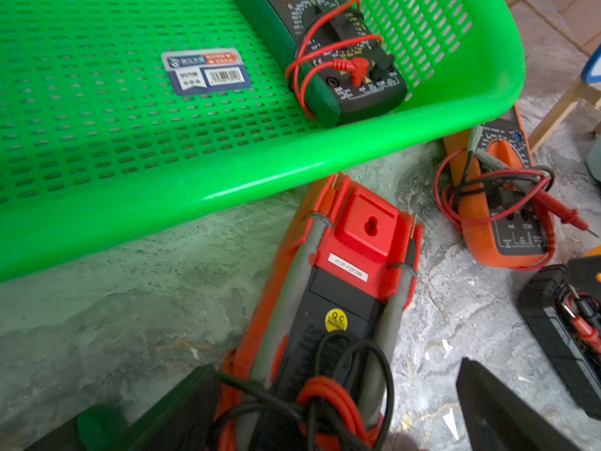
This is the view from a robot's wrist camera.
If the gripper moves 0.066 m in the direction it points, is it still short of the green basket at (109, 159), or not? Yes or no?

yes

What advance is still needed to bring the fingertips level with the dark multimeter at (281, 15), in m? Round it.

about 0.17 m

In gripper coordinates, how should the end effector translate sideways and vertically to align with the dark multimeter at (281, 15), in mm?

left by 41 mm, then up by 133 mm

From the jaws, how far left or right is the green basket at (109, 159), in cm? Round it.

left by 14 cm

